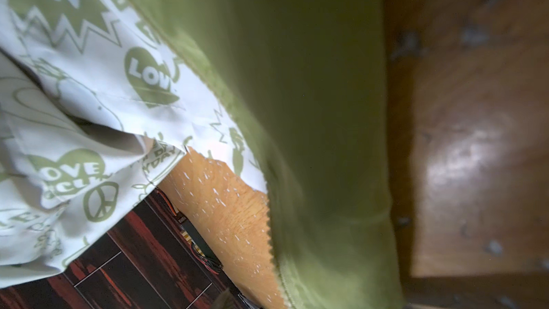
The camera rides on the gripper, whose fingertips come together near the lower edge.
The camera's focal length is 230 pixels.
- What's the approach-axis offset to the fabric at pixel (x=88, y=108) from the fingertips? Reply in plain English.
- 5.5 cm from the fingertips.
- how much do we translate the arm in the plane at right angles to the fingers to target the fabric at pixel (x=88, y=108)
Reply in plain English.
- Approximately 10.3 cm to the left and 6.3 cm up.
